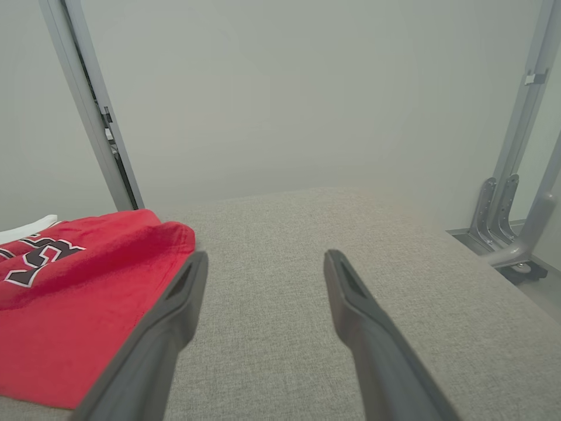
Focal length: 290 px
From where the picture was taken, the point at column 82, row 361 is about 19cm away.
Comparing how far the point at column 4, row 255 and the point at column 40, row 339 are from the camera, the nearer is the point at column 40, row 339.
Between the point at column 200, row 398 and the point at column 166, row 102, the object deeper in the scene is the point at column 166, row 102.
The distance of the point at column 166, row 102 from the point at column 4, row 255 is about 48cm.
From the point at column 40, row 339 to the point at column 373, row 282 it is 29cm.
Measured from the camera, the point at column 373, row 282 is 27cm away.
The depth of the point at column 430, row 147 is 77cm.
